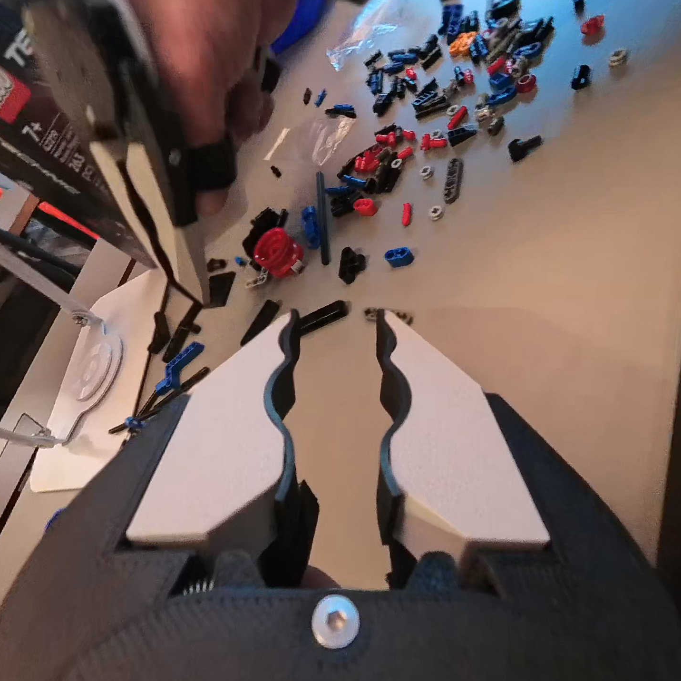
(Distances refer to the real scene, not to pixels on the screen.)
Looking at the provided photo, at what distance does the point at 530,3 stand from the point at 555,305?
0.22 metres

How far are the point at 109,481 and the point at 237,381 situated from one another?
0.115 ft

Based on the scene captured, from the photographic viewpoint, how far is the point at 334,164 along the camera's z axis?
31.1cm

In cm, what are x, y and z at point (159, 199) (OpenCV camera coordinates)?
(-9.4, -7.2, 20.1)

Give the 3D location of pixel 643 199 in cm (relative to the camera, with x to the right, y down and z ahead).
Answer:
(12.9, -6.0, 16.8)

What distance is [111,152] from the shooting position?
211mm

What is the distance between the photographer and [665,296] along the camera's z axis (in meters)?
0.15

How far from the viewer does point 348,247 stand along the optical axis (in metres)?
0.25

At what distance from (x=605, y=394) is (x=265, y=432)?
13.3 centimetres

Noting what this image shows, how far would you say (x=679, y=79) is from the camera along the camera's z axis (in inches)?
7.11

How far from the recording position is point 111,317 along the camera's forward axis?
427mm

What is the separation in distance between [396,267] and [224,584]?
198 mm

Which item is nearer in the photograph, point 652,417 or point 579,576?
point 579,576

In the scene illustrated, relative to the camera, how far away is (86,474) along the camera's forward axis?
12.83 inches

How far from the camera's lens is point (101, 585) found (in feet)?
0.18

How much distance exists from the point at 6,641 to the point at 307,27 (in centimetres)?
54.2

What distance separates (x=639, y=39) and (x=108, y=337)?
0.47 m

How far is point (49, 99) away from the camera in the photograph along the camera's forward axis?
0.28 m

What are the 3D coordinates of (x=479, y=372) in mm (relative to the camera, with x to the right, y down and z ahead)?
(63, 15, 176)
